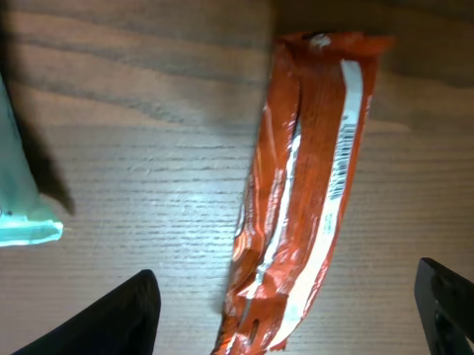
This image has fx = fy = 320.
Is the orange packet near column 326, row 62 less than 13 centimeters from where the fingers end?
1) Yes
2) No
1
